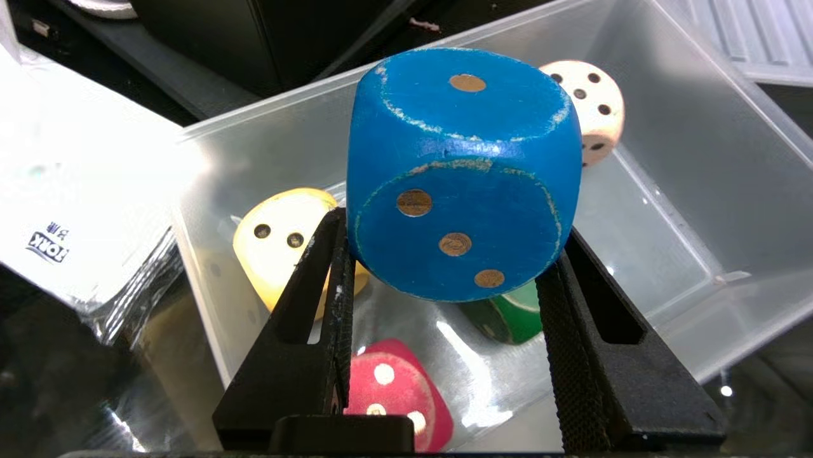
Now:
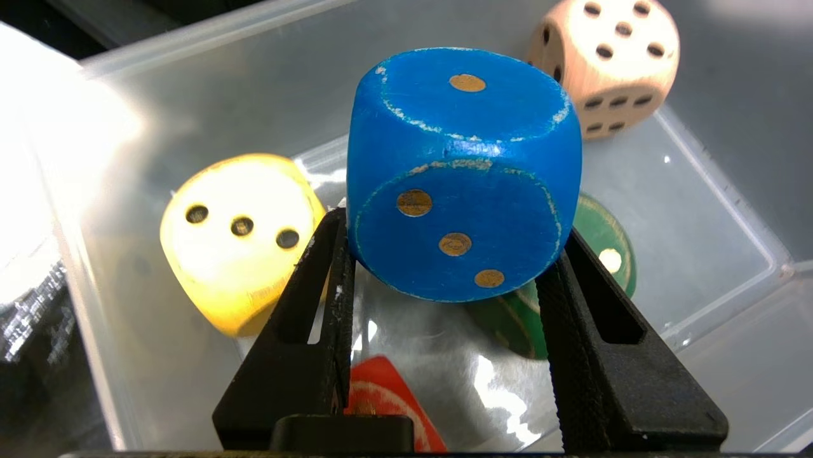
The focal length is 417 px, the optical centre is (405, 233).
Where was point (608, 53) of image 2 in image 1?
hidden
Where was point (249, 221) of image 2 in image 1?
[300, 236]
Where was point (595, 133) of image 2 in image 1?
hidden
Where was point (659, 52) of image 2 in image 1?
[607, 111]
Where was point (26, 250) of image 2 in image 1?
[123, 260]
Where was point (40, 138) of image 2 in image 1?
[155, 176]
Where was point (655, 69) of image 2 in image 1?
[605, 123]
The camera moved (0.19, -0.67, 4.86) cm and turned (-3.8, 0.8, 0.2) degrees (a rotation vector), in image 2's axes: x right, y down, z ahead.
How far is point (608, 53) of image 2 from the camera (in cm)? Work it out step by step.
Match in image 1: hidden, so can't triangulate
Depth ≈ 16.0 cm
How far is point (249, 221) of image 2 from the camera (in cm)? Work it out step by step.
Match in image 1: (300, 236)
Lens distortion: small
Corrected for the turn = (300, 236) rotated by (3.8, -0.8, -0.2) degrees = (294, 209)
Disparity in x = 294 - 249 = 45 px
Pixels from centre = 294 - 405 = -111 px
Depth = (focal length × move right - pixels from centre × move ahead) / disparity = (417 × 0.19 - (-111) × 4.86) / 45 = (79.23 - (-539.46)) / 45 = 618.69 / 45 = 13.7 cm
